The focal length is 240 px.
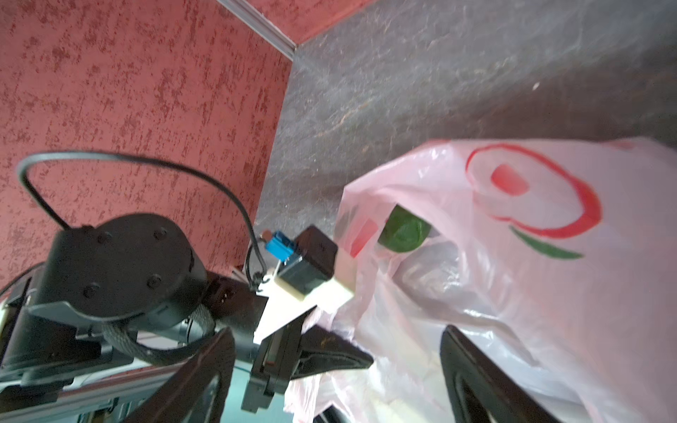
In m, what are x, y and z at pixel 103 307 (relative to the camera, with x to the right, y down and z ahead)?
(-0.133, 0.055, 0.137)

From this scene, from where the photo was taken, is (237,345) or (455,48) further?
(455,48)

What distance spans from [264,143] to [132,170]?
1.211ft

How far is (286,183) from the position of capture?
2.206ft

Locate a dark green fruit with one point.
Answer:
[403, 234]

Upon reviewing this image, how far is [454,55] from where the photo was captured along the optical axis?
394 mm

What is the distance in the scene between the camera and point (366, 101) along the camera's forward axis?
0.516m

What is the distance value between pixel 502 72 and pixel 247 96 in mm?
691

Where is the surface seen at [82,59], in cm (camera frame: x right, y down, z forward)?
(-54.2, -29.3, 51.0)

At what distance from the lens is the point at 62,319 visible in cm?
13.8

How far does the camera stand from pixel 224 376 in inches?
3.45

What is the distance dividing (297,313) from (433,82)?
41.2 cm

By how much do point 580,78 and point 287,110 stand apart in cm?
66.3

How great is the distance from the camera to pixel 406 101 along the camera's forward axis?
444 mm

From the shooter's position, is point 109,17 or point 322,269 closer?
point 322,269

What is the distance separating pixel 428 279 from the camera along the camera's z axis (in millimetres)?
339

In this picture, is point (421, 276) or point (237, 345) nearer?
point (237, 345)

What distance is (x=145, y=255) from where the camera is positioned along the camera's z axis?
0.156m
